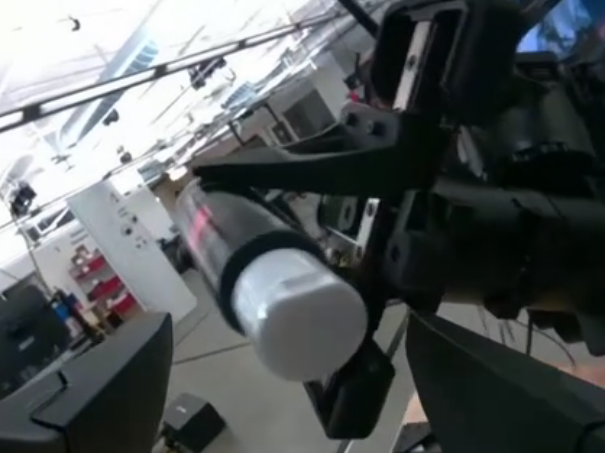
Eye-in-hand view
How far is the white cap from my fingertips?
0.014 m
